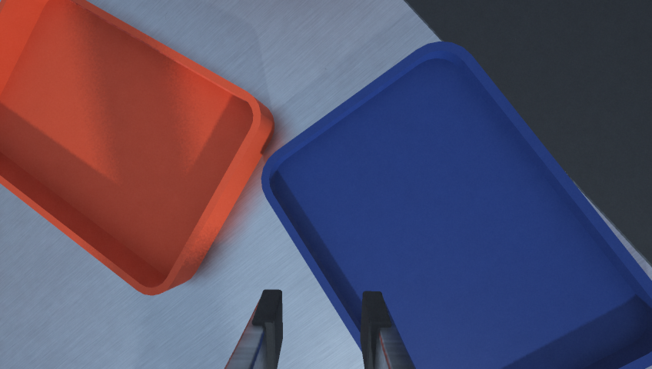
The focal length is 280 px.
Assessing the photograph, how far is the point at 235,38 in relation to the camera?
0.643 feet

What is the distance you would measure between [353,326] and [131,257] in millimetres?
158

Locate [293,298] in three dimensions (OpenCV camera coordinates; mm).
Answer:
(-21, 74, 182)

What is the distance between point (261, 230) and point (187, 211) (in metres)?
0.055

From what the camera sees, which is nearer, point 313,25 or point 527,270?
point 527,270

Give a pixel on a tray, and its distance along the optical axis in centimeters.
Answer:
(458, 227), 16.3 centimeters

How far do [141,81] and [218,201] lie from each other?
11.6 centimetres

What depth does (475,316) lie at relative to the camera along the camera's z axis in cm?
16.0

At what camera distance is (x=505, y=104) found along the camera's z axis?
0.500 ft

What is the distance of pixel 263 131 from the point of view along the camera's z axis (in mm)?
174

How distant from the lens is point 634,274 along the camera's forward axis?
13.9cm

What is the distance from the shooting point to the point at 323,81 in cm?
18.4

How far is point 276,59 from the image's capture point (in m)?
0.190

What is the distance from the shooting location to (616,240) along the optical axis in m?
0.141

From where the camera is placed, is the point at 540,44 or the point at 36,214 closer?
the point at 36,214

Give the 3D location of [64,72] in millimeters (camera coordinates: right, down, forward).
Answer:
(-203, -87, 217)

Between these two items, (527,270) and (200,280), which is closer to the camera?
(527,270)

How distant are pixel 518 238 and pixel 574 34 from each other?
1110 millimetres
